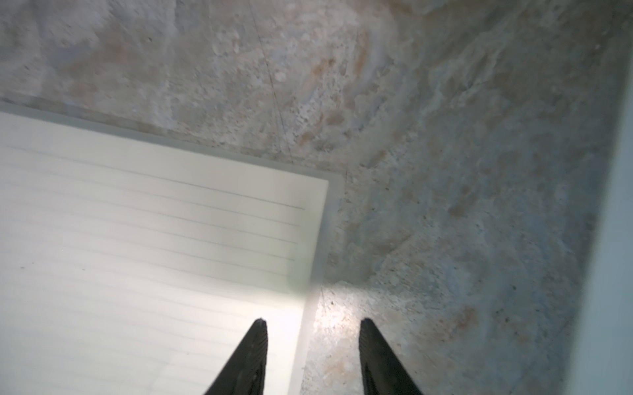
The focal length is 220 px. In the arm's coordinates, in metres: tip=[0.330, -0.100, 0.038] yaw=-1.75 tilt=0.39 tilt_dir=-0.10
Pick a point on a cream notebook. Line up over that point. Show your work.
Cream notebook: pixel (136, 239)
Where the gripper would land: (315, 292)
Error right in the image ≈ -0.099 m
Error up in the image ≈ 0.028 m
Image right, in the arm's axes = (cos(yaw), sin(yaw)) = (cos(-1.75), sin(-1.75)) = (-0.178, -0.984)
Image up, in the arm's axes = (-sin(yaw), cos(yaw)) = (0.984, -0.178)
Move = error right × image right + error up × image up = -0.099 × (-0.178, -0.984) + 0.028 × (0.984, -0.178) = (0.045, 0.092) m
Target = tip + move = (0.330, -0.100) + (0.045, 0.092) = (0.375, -0.008) m
Length of the move = √(0.045² + 0.092²) = 0.102 m
Lined up to begin with (within 0.02 m)? 0.102 ≥ 0.02, so no
